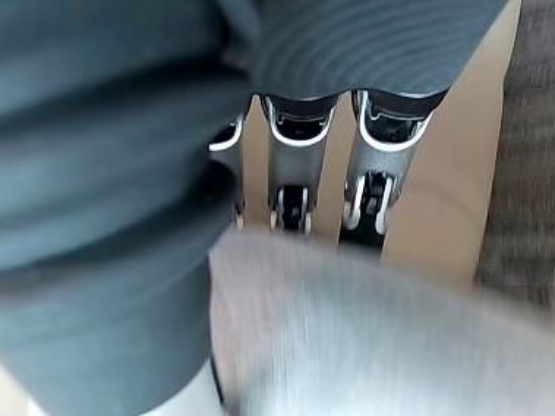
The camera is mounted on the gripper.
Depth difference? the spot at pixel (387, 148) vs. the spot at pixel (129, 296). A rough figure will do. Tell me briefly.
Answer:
Estimated 71 millimetres.
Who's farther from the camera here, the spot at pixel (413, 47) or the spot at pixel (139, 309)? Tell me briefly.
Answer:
It's the spot at pixel (413, 47).
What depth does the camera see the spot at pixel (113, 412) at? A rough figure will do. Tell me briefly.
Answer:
I'd say 69 millimetres.
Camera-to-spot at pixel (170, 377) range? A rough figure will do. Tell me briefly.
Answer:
The spot at pixel (170, 377) sits about 71 millimetres away.
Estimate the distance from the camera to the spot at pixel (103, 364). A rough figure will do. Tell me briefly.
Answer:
The camera is 64 millimetres from the spot at pixel (103, 364).
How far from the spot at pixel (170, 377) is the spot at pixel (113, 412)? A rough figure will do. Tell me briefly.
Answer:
approx 11 millimetres
